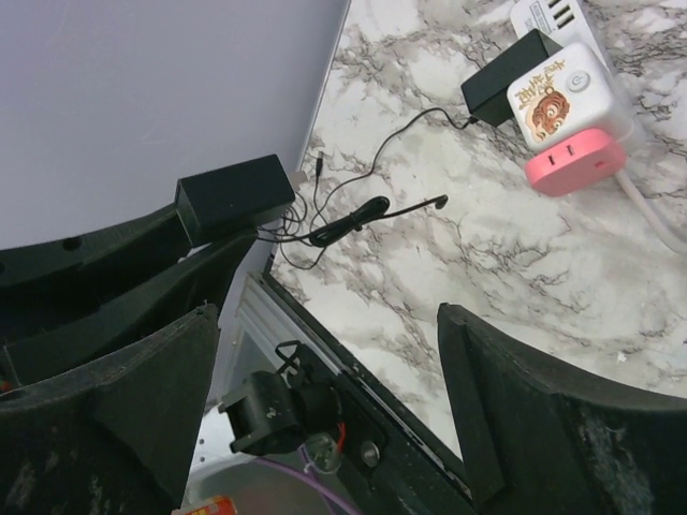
camera range to the spot at x=535, y=315 (cm) = 37
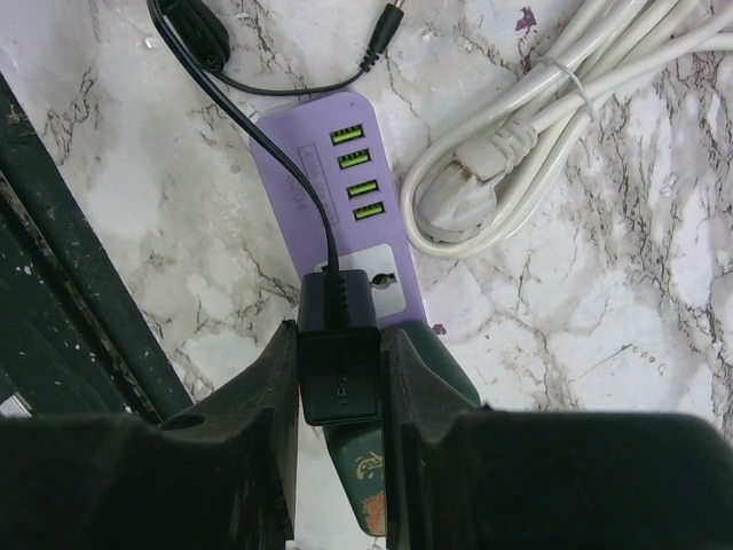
camera range to the spot at x=668, y=127 (cm) = 22
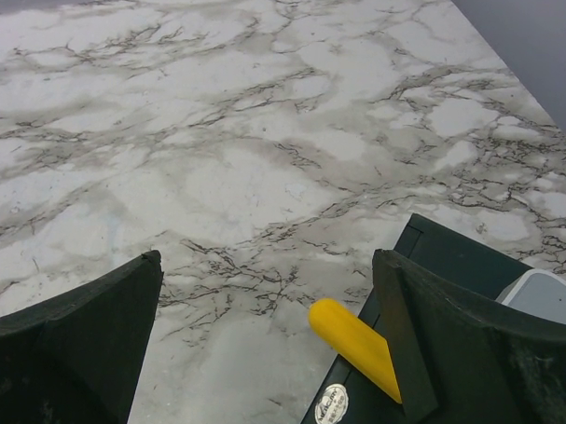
camera range to the spot at x=391, y=23 (cm) = 37
